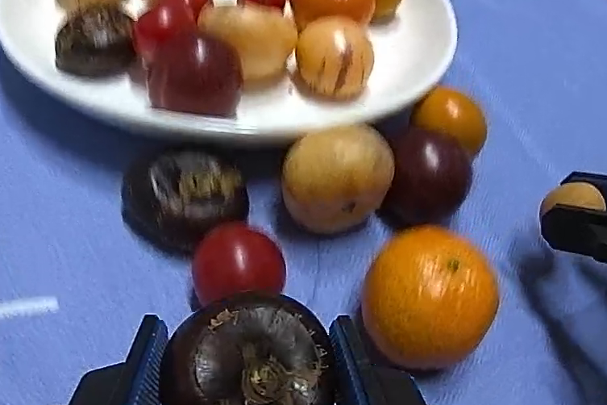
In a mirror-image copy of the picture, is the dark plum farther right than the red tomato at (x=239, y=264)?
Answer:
no
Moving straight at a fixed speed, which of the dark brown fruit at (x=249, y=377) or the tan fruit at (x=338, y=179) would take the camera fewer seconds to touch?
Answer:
the dark brown fruit
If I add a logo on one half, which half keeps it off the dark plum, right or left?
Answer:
left
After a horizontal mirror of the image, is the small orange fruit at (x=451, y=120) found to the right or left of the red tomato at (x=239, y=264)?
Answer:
left
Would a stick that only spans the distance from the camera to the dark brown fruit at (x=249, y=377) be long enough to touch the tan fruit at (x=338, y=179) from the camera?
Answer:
no
